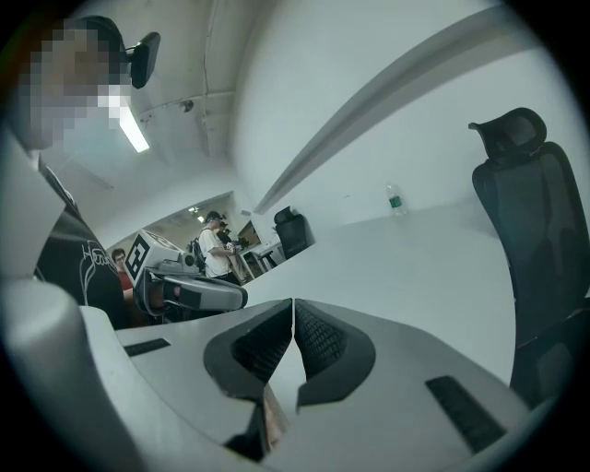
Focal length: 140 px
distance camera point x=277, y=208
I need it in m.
about 2.224 m
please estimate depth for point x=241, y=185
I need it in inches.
about 111.7 in
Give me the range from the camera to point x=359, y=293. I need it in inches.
about 13.1 in
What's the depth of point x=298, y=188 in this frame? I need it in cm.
about 155.1 cm
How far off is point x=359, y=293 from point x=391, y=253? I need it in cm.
about 21.1 cm
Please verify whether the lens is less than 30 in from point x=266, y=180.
nope
